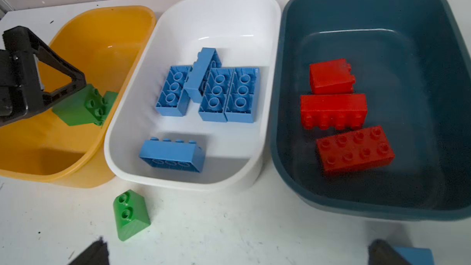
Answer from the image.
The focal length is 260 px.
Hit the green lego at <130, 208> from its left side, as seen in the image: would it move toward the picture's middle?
Yes
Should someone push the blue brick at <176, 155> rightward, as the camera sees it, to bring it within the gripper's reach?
Yes
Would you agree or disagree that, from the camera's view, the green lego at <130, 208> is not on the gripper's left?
Disagree
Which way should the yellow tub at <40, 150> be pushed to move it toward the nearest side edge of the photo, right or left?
Left
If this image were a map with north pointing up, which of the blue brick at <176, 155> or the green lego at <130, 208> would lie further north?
The blue brick
